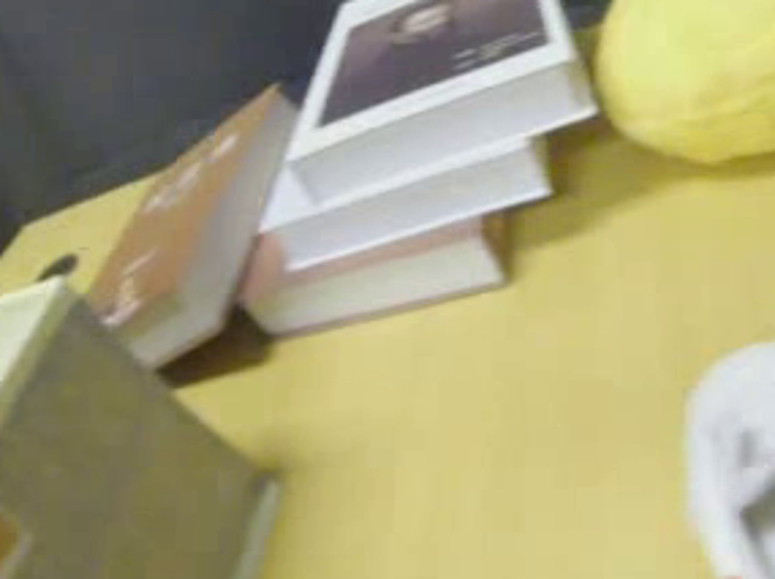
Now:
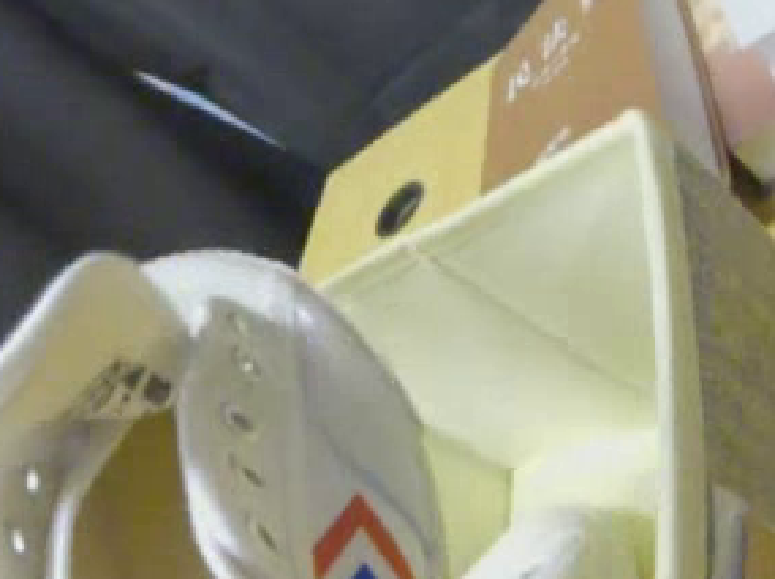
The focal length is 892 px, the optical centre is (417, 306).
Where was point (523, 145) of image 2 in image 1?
[130, 254]
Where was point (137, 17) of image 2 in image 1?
out of view
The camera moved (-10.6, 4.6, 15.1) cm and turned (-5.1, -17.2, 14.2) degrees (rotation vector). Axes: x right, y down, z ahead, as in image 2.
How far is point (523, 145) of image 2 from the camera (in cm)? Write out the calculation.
Same point in image 1: (130, 254)
Lens distortion: too large to triangulate
Depth ≈ 54.5 cm
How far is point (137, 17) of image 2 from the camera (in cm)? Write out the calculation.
Same point in image 1: out of view, so can't triangulate
Depth ≈ 98.3 cm
